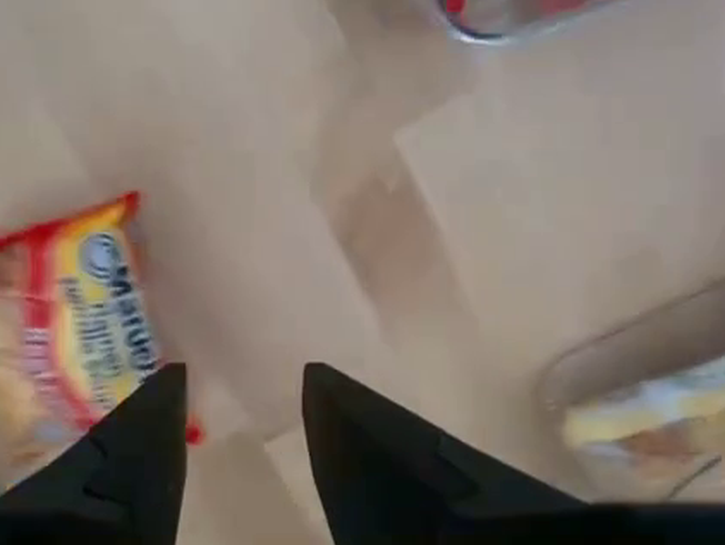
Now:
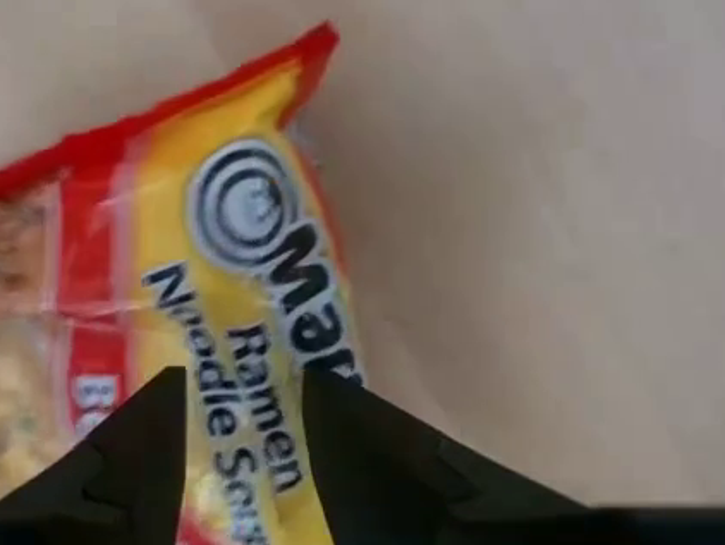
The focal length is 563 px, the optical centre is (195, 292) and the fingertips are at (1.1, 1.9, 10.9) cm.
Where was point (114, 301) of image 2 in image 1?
[46, 293]
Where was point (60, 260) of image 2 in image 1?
[30, 273]
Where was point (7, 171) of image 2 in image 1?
[5, 237]
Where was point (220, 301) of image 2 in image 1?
[90, 293]
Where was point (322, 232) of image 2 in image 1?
[131, 268]
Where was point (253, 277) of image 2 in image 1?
[103, 283]
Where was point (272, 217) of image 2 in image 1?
[112, 260]
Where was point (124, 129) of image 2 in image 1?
[54, 224]
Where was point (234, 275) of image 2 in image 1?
[96, 282]
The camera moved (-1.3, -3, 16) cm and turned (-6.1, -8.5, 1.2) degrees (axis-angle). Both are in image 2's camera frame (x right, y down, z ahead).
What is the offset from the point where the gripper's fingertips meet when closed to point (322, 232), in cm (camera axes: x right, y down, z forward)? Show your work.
Same point in image 1: (131, 268)
Lens distortion: small
With the camera's turn undone = (131, 268) rotated by (6.1, 8.5, -1.2) degrees = (214, 208)
Parallax in x = 214 − 322 = -108 px
Pixels from centre = 214 − 195 = 19 px
Depth = (focal length × move right − pixels from centre × move ahead) / parallax = (563 × (-1.3) − 19 × 16) / (-108) = (-731.9 − 304) / (-108) = -1035.9 / (-108) = 9.6 cm
Right of the camera = (x − centre x) × depth / focal length = (322 − 195) × 9.6 / 563 = 2.2 cm
Down from the camera = (y − centre y) × depth / focal length = (232 − 292) × 9.6 / 563 = -1.0 cm
From the fingertips = (right, down, depth) − fingertips = (2.2, -1.0, 9.6) − (1.1, 1.9, 10.9) = (1.1, -2.9, -1.3) cm
If I closed now, would that point be between the fingertips? no
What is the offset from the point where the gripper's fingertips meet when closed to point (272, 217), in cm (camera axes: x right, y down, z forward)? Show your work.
Same point in image 1: (112, 260)
Lens distortion: small
With the camera's turn undone = (112, 260) rotated by (6.1, 8.5, -1.2) degrees = (194, 201)
Parallax in x = 194 − 272 = -78 px
Pixels from centre = 194 − 195 = -1 px
Depth = (focal length × move right − pixels from centre × move ahead) / parallax = (563 × (-1.3) − (-1) × 16) / (-78) = (-731.9 − (-16)) / (-78) = -715.9 / (-78) = 9.2 cm
Right of the camera = (x − centre x) × depth / focal length = (272 − 195) × 9.2 / 563 = 1.3 cm
Down from the camera = (y − centre y) × depth / focal length = (217 − 292) × 9.2 / 563 = -1.2 cm
From the fingertips = (right, down, depth) − fingertips = (1.3, -1.2, 9.2) − (1.1, 1.9, 10.9) = (0.2, -3.1, -1.7) cm
If I closed now, would that point be between the fingertips? no
